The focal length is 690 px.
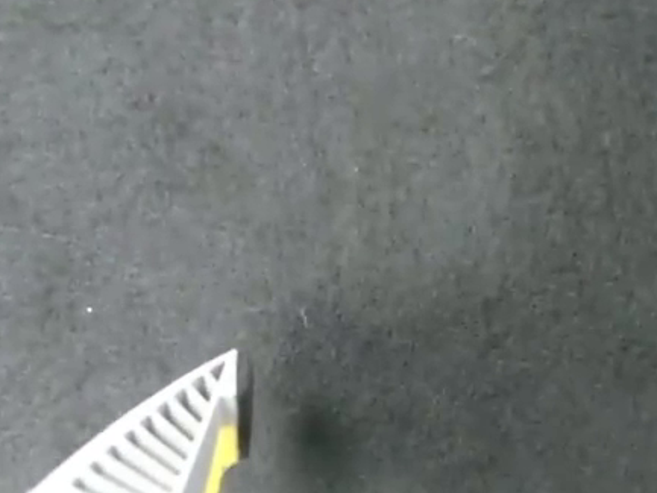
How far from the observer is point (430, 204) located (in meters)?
0.146

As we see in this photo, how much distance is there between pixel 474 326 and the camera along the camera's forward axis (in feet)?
0.468

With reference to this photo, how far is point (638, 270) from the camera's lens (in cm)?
14.4

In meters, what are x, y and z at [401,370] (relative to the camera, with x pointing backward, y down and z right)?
(-0.142, 0.025, 0.015)

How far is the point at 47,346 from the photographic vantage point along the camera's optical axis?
0.142 metres

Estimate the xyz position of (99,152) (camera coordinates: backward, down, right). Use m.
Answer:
(-0.147, -0.020, -0.049)

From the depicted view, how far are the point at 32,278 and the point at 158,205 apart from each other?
0.102 ft

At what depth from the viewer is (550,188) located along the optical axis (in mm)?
146

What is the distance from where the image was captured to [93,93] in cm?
14.8

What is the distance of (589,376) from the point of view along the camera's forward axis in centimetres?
14.2

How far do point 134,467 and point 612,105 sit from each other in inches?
4.63

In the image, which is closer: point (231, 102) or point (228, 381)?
point (228, 381)

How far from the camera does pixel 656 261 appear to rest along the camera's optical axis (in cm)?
14.5

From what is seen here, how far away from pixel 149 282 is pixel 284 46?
0.192ft

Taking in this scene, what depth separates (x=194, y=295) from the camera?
5.63 inches

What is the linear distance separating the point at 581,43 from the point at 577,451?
0.084 metres

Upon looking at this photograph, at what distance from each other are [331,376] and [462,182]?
49mm

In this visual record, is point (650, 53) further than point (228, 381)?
Yes

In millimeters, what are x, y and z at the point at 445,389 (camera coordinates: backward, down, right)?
(-141, 29, 24)

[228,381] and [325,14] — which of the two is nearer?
[228,381]

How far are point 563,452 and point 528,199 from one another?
5.1 cm
